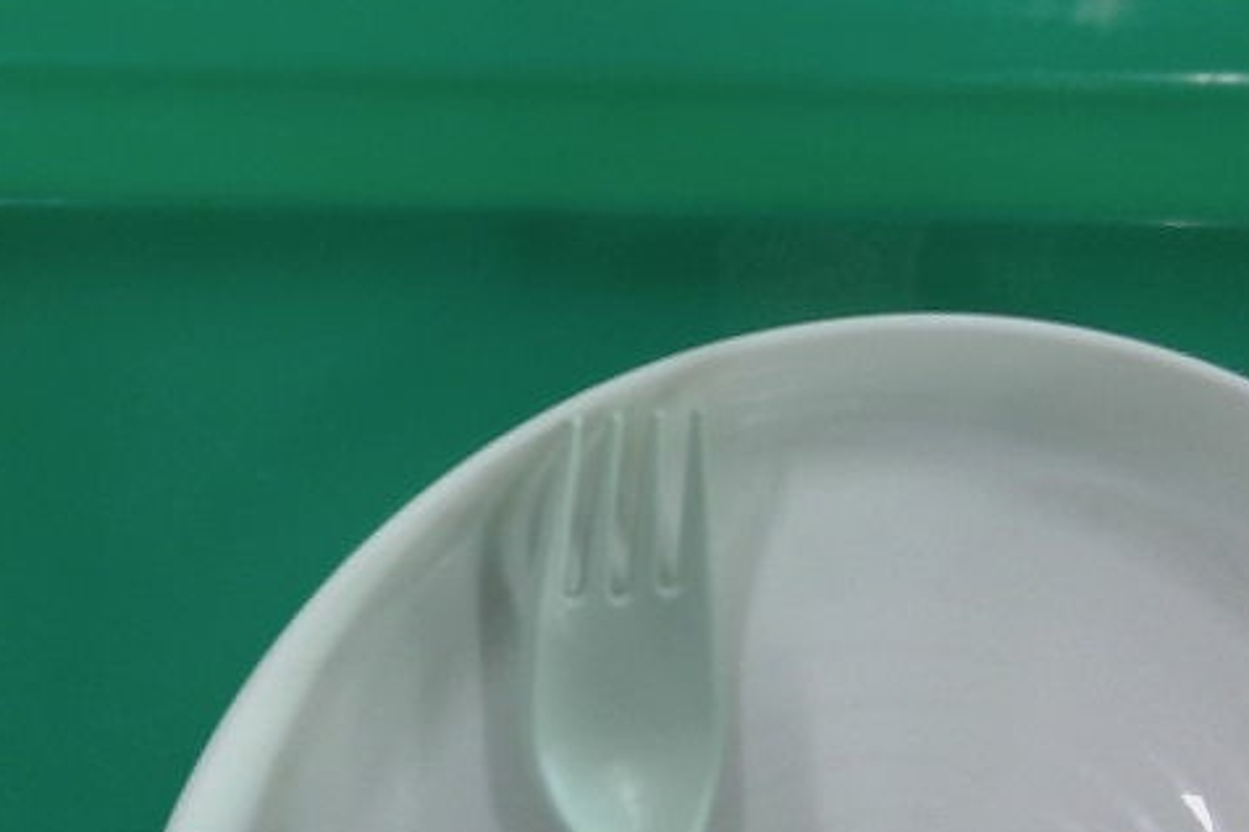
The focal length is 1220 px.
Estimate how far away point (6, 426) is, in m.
0.16
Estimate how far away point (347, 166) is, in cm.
15.2
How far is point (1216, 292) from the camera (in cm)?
16.2
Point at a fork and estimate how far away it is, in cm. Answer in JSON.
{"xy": [625, 694], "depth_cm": 14.7}
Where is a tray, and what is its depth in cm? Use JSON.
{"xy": [119, 266], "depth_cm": 15.7}
